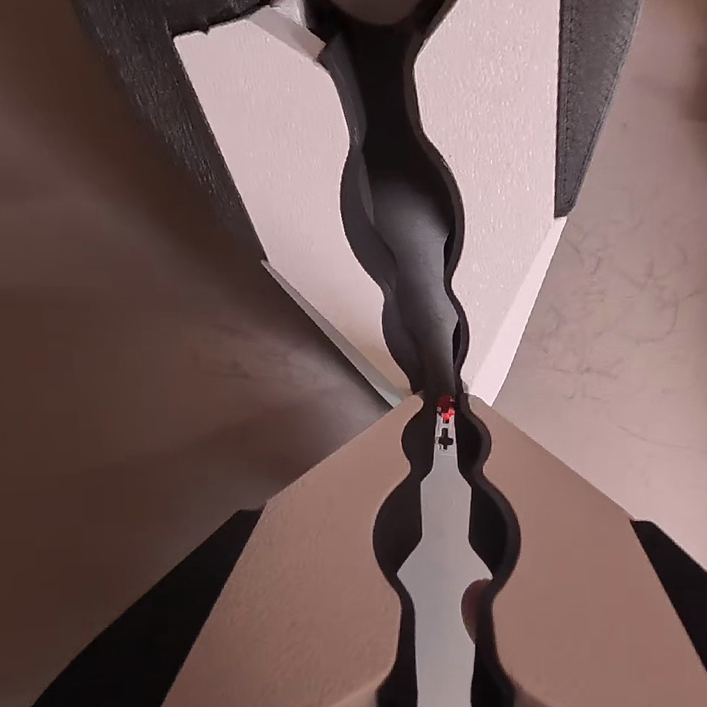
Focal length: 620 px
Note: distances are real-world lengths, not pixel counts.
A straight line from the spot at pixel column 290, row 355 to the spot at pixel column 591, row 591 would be 12.2 centimetres long.
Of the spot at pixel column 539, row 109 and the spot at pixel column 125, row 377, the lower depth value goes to the spot at pixel column 539, row 109.
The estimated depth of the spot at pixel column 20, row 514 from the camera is 18.2 centimetres.
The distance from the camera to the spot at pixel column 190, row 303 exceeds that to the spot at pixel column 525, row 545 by 10.3 centimetres.
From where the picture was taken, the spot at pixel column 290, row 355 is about 18.2 centimetres away.
